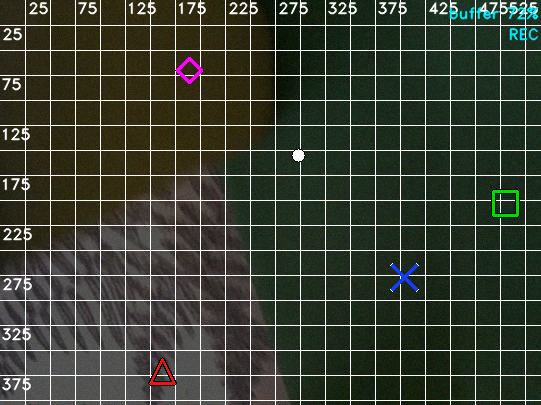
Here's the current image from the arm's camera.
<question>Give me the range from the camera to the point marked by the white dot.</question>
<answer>7.9 cm</answer>
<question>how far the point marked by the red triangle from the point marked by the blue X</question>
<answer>4.6 cm</answer>
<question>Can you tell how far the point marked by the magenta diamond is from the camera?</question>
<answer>6.4 cm</answer>
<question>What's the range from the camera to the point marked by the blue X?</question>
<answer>7.5 cm</answer>
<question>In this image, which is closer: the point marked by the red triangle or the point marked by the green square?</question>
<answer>The point marked by the green square</answer>
